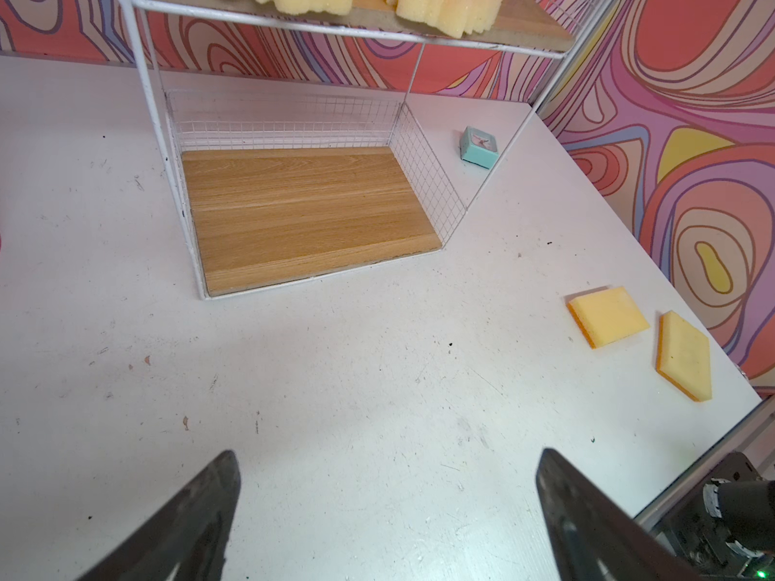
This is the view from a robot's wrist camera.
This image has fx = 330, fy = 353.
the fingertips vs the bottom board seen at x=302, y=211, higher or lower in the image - lower
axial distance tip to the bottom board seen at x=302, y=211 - 33.7 cm
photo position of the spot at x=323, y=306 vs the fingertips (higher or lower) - higher
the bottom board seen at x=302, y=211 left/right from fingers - left by 10.0 cm
